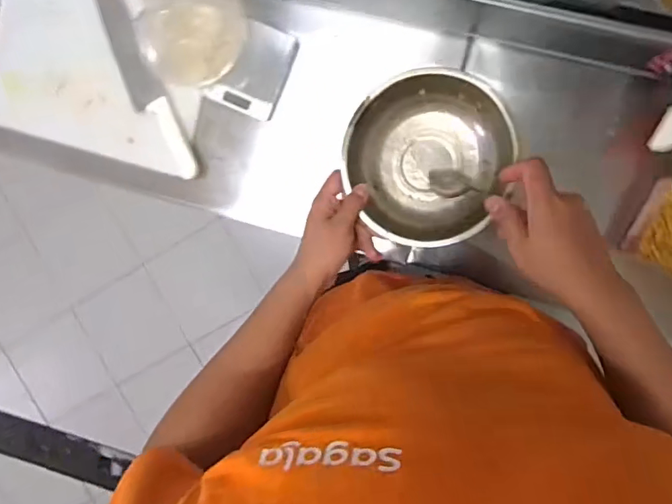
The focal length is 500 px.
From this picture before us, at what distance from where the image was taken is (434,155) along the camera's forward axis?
659 millimetres

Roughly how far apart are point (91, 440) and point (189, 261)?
68.8cm

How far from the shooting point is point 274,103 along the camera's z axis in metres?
0.755

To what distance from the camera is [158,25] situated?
2.269ft

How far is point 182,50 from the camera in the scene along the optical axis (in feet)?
2.304

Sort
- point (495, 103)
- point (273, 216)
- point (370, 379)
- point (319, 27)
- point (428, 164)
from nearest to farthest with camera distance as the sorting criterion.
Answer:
point (370, 379), point (495, 103), point (428, 164), point (319, 27), point (273, 216)

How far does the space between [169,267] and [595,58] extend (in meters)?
1.330

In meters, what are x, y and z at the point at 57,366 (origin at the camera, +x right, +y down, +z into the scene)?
(-0.938, 0.386, 1.675)

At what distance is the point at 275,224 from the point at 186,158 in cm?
16.8

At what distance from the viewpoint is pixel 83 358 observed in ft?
5.479

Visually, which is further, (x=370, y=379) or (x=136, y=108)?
(x=136, y=108)

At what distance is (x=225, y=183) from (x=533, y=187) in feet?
1.564

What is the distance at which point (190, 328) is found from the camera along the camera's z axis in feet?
5.314

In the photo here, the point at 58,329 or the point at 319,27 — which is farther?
the point at 58,329

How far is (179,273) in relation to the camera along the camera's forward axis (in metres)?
1.626

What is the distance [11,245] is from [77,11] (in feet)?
3.961

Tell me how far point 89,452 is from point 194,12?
5.006ft

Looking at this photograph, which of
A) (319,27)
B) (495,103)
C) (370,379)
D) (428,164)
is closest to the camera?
(370,379)

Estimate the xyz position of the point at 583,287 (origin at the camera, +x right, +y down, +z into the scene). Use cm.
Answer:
(22.3, 3.2, 45.9)

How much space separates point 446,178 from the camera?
2.051 ft

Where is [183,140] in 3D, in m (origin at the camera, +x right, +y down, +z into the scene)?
(-0.226, -0.165, 0.746)

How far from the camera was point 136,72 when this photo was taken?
0.749 meters

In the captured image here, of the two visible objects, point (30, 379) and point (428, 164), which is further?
point (30, 379)
